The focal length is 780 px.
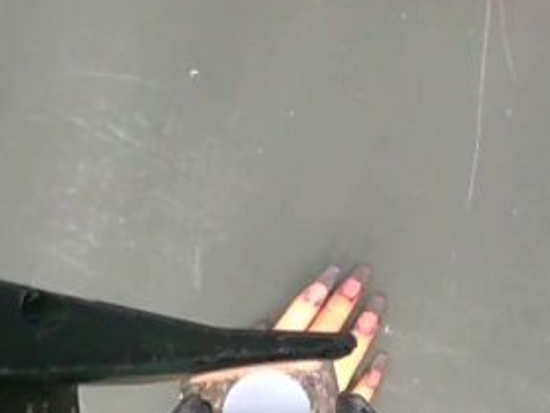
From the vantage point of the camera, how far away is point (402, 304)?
17.24 inches

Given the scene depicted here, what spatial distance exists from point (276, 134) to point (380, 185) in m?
0.066

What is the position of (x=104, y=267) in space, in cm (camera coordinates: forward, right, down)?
(48.0, -10.5, 3.8)

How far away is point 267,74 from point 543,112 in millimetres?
154

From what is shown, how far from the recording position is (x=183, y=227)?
1.534 feet

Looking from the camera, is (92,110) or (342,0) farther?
(92,110)

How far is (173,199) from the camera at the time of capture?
0.469 m

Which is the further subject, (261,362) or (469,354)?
(469,354)

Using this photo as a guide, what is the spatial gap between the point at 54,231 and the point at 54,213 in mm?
11

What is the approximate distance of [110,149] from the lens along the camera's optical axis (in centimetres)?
47.8

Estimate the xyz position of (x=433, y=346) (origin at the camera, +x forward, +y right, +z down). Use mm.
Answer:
(434, 90, 79)

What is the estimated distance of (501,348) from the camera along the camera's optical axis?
42.5cm

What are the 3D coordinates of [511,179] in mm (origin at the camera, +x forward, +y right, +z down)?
(425, 129, -14)

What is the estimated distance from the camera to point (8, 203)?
0.494 meters

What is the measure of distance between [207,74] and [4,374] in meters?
0.338

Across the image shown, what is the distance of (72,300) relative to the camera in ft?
0.522

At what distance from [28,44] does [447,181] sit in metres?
0.265

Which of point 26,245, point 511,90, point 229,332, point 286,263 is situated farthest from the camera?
point 26,245

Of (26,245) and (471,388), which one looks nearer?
(471,388)

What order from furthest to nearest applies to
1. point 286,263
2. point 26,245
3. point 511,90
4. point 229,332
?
point 26,245
point 286,263
point 511,90
point 229,332

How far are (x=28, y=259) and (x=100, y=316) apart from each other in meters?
0.351

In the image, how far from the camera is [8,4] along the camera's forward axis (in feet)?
1.618

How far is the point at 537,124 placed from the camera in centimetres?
42.2
